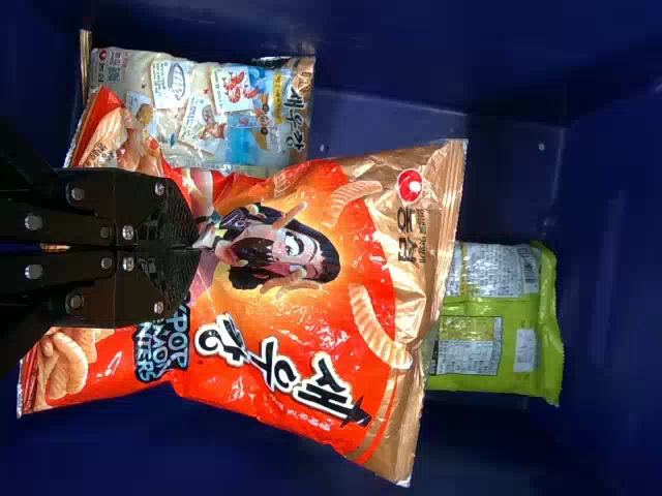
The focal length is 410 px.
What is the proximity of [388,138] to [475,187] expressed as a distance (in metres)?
0.066

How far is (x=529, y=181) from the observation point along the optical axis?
0.270 metres

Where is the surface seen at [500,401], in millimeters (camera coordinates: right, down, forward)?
(109, 104, 270)

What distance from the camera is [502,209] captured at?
269 mm

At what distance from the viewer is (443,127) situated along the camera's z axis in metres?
0.264

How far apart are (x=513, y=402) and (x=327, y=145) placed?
21.0cm

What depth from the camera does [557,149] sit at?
0.270 m

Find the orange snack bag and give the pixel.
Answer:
(311, 259)

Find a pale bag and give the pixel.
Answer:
[198, 109]

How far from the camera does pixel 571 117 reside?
25.7cm

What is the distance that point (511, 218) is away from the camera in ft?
0.885

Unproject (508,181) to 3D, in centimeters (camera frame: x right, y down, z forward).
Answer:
(11.4, -4.3, 26.9)

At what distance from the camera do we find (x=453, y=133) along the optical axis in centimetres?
26.4

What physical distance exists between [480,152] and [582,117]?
65 mm

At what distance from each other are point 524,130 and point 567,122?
0.026 meters

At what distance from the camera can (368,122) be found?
26.0 centimetres
